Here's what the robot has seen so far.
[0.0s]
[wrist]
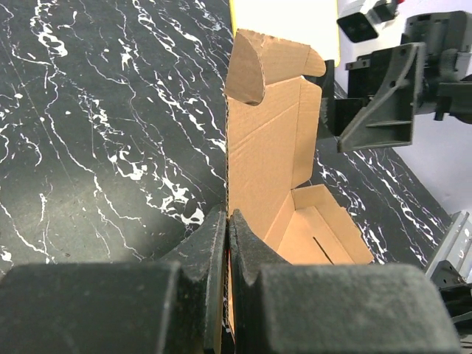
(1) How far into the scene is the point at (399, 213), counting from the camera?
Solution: around 19.9 inches
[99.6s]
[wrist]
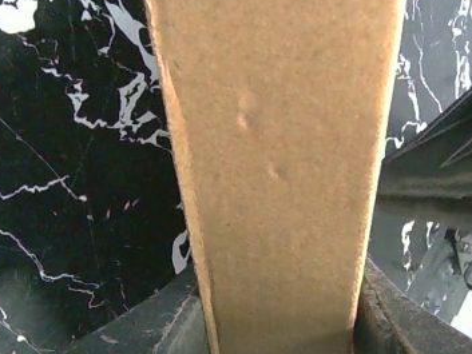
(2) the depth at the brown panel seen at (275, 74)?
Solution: around 2.8 inches
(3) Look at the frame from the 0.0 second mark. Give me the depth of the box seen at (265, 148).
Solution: around 8.1 inches
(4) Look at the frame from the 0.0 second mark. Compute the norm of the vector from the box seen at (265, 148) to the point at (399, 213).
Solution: around 16.3 inches
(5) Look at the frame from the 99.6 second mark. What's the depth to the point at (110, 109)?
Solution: around 7.1 inches
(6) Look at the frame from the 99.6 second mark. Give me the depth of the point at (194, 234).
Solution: around 3.6 inches
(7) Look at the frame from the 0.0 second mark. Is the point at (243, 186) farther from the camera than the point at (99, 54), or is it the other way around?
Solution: the point at (99, 54)
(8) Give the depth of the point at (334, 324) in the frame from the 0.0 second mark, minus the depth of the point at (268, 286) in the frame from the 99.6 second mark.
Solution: -2.8 inches
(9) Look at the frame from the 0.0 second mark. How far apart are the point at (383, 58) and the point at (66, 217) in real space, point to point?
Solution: around 14.2 inches
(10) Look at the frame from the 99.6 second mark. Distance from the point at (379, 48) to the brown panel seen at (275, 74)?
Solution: around 0.6 inches
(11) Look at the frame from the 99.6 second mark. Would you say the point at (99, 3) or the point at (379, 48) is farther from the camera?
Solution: the point at (99, 3)
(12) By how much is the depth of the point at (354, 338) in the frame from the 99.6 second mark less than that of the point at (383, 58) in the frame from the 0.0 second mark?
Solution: 7.7 inches
